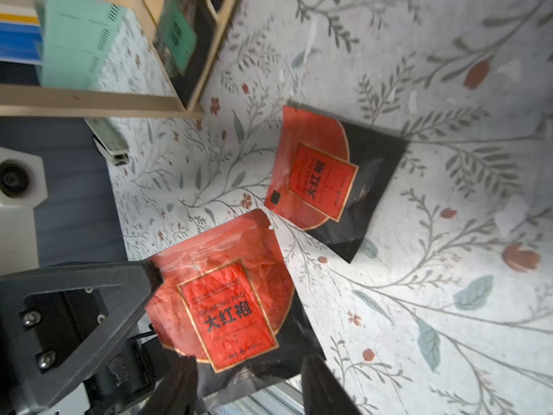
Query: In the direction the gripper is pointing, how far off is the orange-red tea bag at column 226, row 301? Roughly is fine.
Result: The gripper's remaining advance to be level with the orange-red tea bag at column 226, row 301 is 34 mm.
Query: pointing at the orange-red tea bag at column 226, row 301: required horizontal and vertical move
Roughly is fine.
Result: Before approaching the orange-red tea bag at column 226, row 301, the arm must first move 13 mm left and 0 mm up.
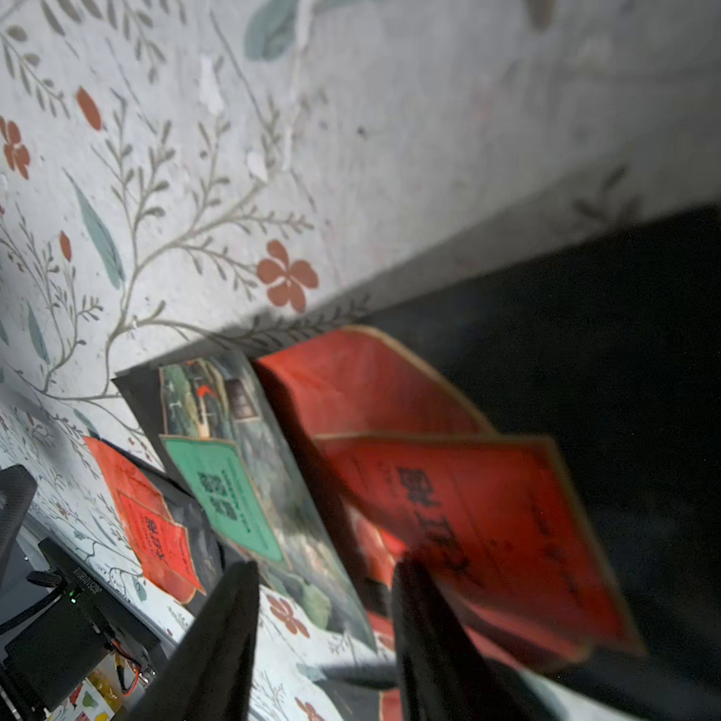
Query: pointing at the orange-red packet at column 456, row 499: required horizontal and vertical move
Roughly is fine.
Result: Before approaching the orange-red packet at column 456, row 499, the arm must first move 24 mm right and 29 mm up.
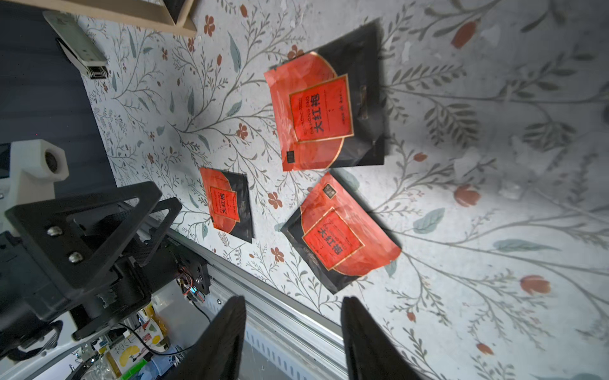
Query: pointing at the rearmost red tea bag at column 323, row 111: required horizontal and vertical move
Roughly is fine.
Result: Before approaching the rearmost red tea bag at column 323, row 111, the arm must first move 19 mm right and 63 mm up.
